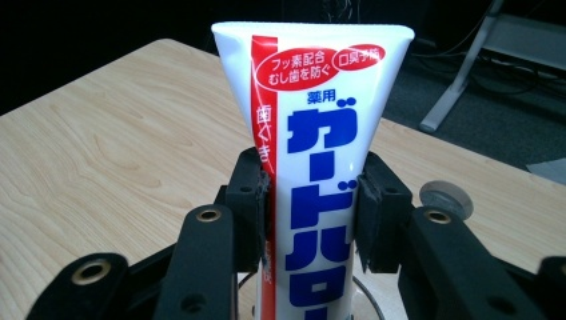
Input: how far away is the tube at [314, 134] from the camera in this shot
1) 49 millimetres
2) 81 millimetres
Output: 2) 81 millimetres
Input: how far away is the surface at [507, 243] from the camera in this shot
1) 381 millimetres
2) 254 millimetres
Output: 2) 254 millimetres
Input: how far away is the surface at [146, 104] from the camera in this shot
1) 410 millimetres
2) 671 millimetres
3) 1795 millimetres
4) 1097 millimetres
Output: 1) 410 millimetres
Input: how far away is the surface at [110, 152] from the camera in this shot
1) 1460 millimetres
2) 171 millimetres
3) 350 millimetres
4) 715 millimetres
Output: 3) 350 millimetres
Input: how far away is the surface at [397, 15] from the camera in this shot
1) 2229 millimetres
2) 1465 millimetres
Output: 2) 1465 millimetres
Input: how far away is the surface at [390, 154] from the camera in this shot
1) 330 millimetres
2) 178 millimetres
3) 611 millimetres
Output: 1) 330 millimetres
